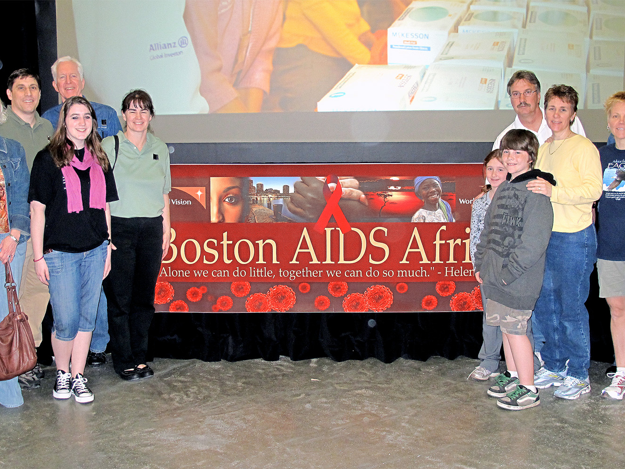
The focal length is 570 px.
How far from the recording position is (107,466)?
1.94 m

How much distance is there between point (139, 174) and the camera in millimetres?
2745

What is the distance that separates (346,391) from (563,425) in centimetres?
94

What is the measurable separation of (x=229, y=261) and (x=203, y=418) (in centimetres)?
107

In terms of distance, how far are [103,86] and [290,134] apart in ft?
3.83

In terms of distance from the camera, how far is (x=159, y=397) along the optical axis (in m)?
2.62

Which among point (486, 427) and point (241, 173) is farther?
point (241, 173)

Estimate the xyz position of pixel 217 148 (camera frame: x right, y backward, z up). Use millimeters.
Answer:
(-563, -3388, 506)

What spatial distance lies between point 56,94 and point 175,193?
105 centimetres

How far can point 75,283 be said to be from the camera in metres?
2.50

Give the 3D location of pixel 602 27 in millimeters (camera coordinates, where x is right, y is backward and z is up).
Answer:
(1686, -3315, 1203)

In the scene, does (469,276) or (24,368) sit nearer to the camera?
(24,368)

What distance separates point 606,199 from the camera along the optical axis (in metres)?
2.62

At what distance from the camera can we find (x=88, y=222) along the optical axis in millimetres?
2486

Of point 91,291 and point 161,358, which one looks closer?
point 91,291

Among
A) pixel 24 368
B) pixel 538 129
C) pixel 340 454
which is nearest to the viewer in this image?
pixel 340 454

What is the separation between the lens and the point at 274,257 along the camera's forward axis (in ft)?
10.6

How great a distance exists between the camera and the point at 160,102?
3.44m

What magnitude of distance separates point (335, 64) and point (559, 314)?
6.04 feet

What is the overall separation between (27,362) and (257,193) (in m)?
1.43

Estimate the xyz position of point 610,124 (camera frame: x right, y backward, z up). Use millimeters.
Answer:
(1339, -2565, 494)

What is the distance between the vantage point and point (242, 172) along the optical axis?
10.6 feet

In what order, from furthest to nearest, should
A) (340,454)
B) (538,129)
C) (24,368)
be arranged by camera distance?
(538,129) > (24,368) > (340,454)
